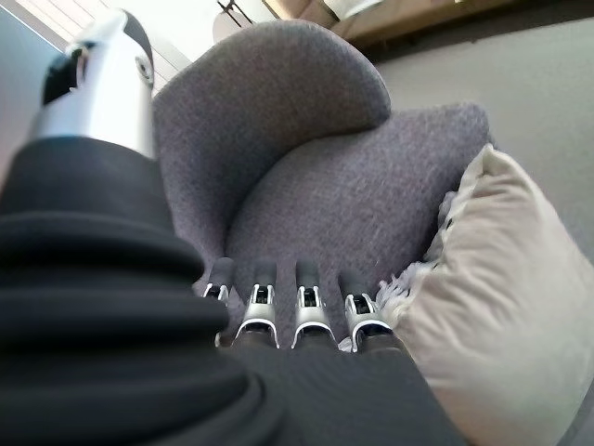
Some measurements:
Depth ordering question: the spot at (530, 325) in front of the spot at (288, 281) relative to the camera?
yes
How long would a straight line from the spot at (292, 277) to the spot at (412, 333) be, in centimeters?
about 23 cm
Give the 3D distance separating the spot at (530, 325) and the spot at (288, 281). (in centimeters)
about 35 cm
